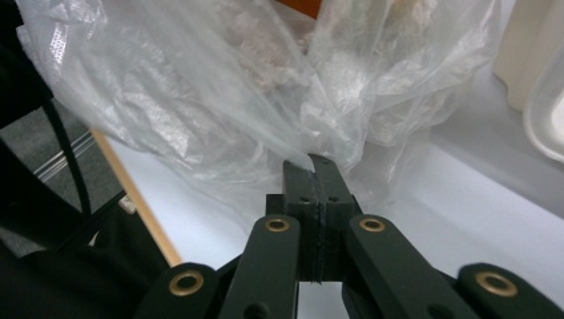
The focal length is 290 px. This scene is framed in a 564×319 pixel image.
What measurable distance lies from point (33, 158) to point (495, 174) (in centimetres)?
157.6

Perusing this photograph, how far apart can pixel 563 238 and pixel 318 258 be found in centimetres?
8.7

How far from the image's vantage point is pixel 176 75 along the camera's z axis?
12.3 centimetres

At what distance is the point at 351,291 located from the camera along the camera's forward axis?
7.4 cm

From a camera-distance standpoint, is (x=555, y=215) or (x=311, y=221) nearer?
(x=311, y=221)

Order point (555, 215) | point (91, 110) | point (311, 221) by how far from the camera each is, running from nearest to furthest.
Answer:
point (311, 221) < point (555, 215) < point (91, 110)

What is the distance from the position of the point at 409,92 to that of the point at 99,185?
1.201 meters

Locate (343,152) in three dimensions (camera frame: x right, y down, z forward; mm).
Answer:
(23, -3, 108)

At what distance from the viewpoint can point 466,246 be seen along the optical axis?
103mm

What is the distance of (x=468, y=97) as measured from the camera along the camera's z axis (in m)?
0.135

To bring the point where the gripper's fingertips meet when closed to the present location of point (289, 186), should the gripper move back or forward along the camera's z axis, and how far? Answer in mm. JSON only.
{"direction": "back", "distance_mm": 24}

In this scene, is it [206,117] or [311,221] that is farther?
[206,117]

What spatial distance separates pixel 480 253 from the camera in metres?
0.101

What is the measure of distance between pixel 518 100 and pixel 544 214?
0.160 feet

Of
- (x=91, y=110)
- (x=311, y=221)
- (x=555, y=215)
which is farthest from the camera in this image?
(x=91, y=110)

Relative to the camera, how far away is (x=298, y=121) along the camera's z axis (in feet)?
0.355

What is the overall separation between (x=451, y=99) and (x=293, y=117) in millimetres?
74

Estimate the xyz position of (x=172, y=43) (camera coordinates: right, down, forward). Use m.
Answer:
(-0.045, -0.047, 0.117)

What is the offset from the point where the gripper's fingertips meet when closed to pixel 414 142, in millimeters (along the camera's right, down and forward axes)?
(43, -13, 0)

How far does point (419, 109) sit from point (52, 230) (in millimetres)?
468

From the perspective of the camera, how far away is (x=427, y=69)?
0.107m

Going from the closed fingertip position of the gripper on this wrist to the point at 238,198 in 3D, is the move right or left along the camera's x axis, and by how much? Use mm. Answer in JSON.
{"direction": "left", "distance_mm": 29}

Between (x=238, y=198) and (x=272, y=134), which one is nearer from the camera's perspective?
(x=272, y=134)

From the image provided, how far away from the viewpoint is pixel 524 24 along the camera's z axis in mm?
103

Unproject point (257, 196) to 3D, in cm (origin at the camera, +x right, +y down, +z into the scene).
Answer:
(-1.1, 1.7, 13.3)

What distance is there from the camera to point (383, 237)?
0.214 feet

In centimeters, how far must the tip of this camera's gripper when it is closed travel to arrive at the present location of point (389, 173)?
3.4
